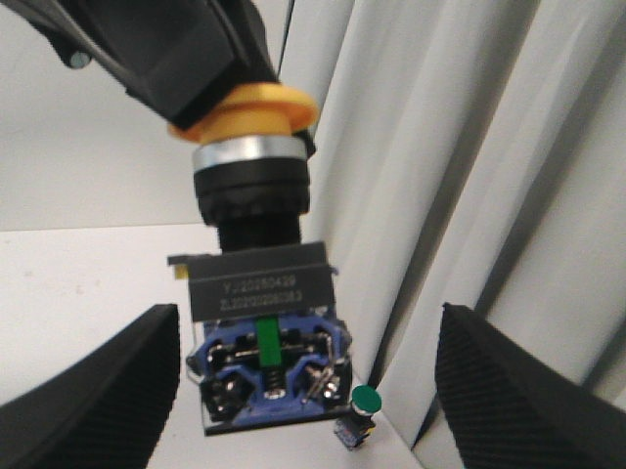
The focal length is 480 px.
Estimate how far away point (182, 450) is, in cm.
55.4
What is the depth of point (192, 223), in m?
0.947
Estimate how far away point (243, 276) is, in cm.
10.3
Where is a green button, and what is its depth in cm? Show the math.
Position in the image: (366, 398)
Edge pixels: (366, 385), (366, 411)
Size in the image = 411 - 385 = 26 px
True size: about 3.2 cm
Distance = focal length * true size / size in the image = 480 * 3.2 / 26 = 59.1 cm
